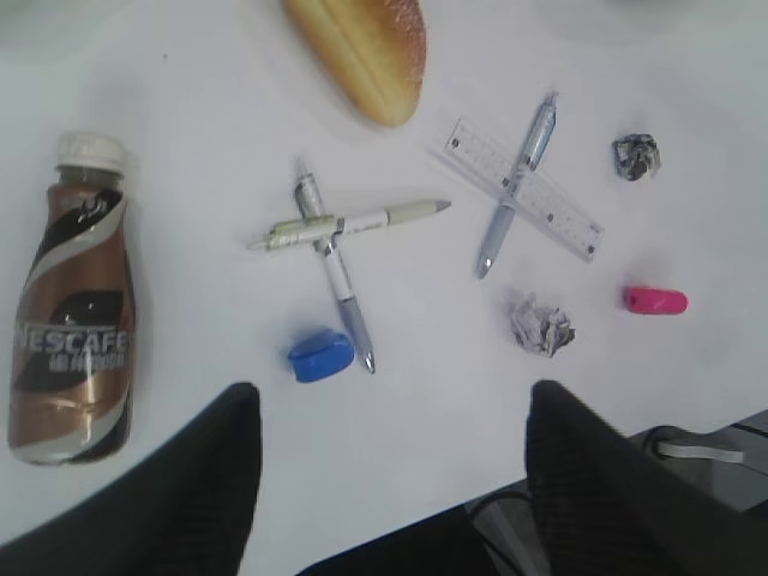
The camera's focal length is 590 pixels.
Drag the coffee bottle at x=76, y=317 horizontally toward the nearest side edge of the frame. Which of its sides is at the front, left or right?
Left
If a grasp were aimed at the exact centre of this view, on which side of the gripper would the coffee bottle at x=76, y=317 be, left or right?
Left
